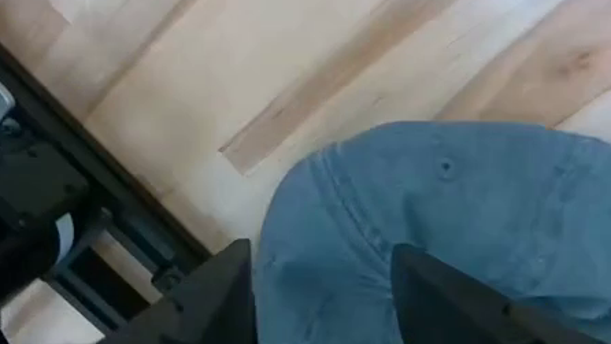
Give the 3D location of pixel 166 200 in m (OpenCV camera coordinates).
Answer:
(-0.074, 0.015, 0.231)

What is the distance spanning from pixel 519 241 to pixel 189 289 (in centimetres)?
13.7

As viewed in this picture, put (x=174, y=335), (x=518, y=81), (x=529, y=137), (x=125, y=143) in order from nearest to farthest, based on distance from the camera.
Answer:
(x=174, y=335), (x=529, y=137), (x=518, y=81), (x=125, y=143)

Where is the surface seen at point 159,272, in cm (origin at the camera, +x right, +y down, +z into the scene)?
(-7.6, 5.2, 22.6)

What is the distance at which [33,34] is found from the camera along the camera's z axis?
206mm

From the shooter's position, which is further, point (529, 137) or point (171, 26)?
point (171, 26)

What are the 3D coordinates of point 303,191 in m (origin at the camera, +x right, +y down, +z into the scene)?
(-0.001, 0.008, 0.177)

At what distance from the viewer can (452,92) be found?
0.193m

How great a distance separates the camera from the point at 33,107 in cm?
20.2

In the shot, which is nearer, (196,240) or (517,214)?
(517,214)

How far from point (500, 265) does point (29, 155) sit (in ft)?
0.639

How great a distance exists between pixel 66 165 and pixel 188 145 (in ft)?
0.183

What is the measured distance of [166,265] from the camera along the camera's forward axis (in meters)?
0.225

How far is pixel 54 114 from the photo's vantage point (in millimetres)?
208

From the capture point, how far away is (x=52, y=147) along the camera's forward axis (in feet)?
0.672

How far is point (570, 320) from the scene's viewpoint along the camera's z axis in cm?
17.9

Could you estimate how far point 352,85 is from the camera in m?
0.197

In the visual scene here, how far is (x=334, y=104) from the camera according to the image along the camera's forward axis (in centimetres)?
20.1

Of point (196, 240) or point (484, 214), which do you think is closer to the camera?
point (484, 214)

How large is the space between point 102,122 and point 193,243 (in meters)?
0.077

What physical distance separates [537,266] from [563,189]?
3.0cm

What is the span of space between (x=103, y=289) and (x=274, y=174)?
121 millimetres

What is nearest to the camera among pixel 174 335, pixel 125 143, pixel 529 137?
pixel 174 335
